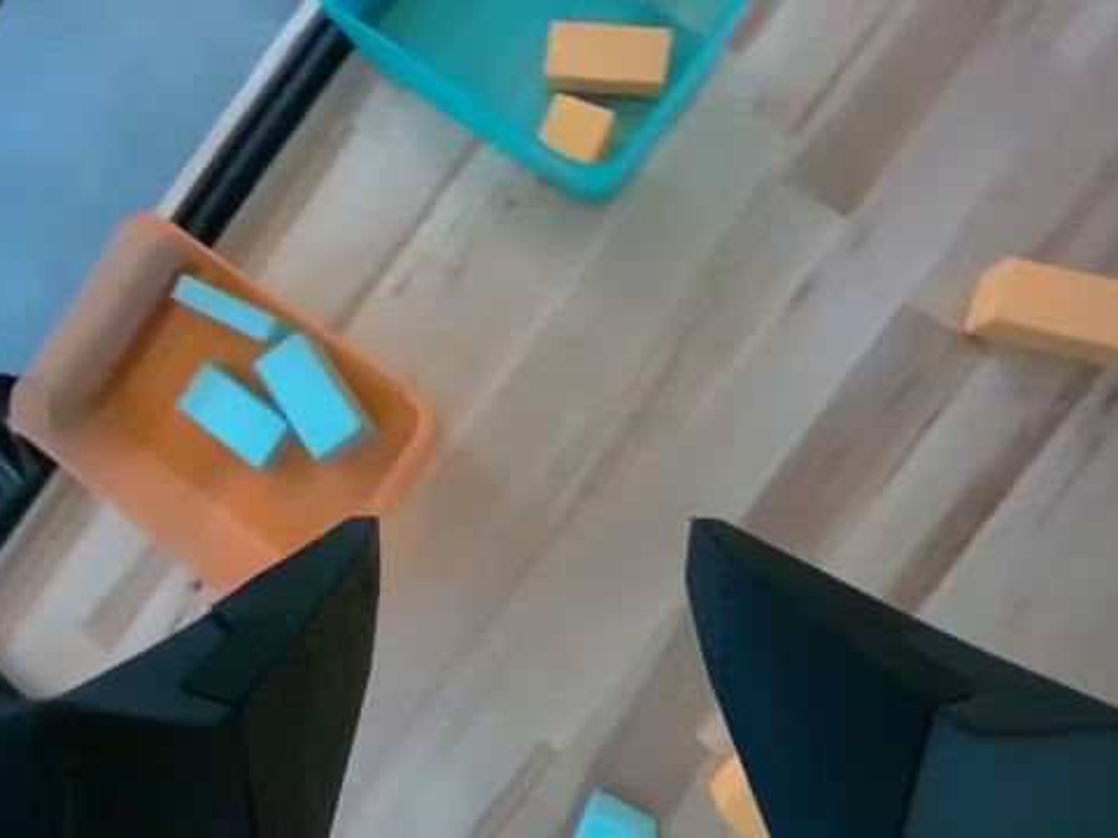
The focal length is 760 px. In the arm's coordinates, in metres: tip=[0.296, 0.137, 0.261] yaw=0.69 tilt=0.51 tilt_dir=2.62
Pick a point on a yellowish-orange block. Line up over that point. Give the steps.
Yellowish-orange block: at (1049, 310)
Where the gripper would land: (607, 532)
Gap right in the image ≈ 0.192 m
Gap up in the image ≈ 0.094 m
Image right, in the arm's axes = (cos(yaw), sin(yaw)) = (cos(0.69), sin(0.69)) = (0.771, 0.637)
Image up, in the arm's axes = (-sin(yaw), cos(yaw)) = (-0.637, 0.771)
Move = gap right * image right + gap up * image up = 0.192 * (0.771, 0.637) + 0.094 * (-0.637, 0.771) = (0.088, 0.195) m
Target = tip + move = (0.296, 0.137) + (0.088, 0.195) = (0.384, 0.332) m
Distance to move = sqrt(0.088^2 + 0.195^2) = 0.214 m
Lined up already (within 0.02 m)? 0.214 >= 0.02, so no
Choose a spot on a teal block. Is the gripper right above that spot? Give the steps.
Teal block: at (222, 406)
Where the gripper would land: (607, 532)
Gap right in the image ≈ -0.200 m
Gap up in the image ≈ 0.068 m
Image right, in the arm's axes = (cos(yaw), sin(yaw)) = (cos(0.69), sin(0.69)) = (0.771, 0.637)
Image up, in the arm's axes = (-sin(yaw), cos(yaw)) = (-0.637, 0.771)
Move = gap right * image right + gap up * image up = -0.200 * (0.771, 0.637) + 0.068 * (-0.637, 0.771) = (-0.198, -0.075) m
Target = tip + move = (0.296, 0.137) + (-0.198, -0.075) = (0.098, 0.062) m
Distance to move = sqrt((-0.198)^2 + (-0.075)^2) = 0.212 m
Lined up (within 0.02 m)? 0.212 >= 0.02, so no
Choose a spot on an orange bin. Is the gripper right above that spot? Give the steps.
Orange bin: at (227, 513)
Where the gripper would land: (607, 532)
Gap right in the image ≈ -0.206 m
Gap up in the image ≈ 0.012 m
Image right, in the arm's axes = (cos(yaw), sin(yaw)) = (cos(0.69), sin(0.69)) = (0.771, 0.637)
Image up, in the arm's axes = (-sin(yaw), cos(yaw)) = (-0.637, 0.771)
Move = gap right * image right + gap up * image up = -0.206 * (0.771, 0.637) + 0.012 * (-0.637, 0.771) = (-0.166, -0.122) m
Target = tip + move = (0.296, 0.137) + (-0.166, -0.122) = (0.130, 0.015) m
Distance to move = sqrt((-0.166)^2 + (-0.122)^2) = 0.206 m
Lined up (within 0.02 m)? 0.206 >= 0.02, so no
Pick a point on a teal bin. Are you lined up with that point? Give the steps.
Teal bin: at (460, 47)
Where the gripper would land: (607, 532)
Gap right in the image ≈ -0.072 m
Gap up in the image ≈ 0.263 m
Image right, in the arm's axes = (cos(yaw), sin(yaw)) = (cos(0.69), sin(0.69)) = (0.771, 0.637)
Image up, in the arm's axes = (-sin(yaw), cos(yaw)) = (-0.637, 0.771)
Move = gap right * image right + gap up * image up = -0.072 * (0.771, 0.637) + 0.263 * (-0.637, 0.771) = (-0.223, 0.157) m
Target = tip + move = (0.296, 0.137) + (-0.223, 0.157) = (0.073, 0.294) m
Distance to move = sqrt((-0.223)^2 + 0.157^2) = 0.273 m
Lined up (within 0.02 m)? 0.273 >= 0.02, so no
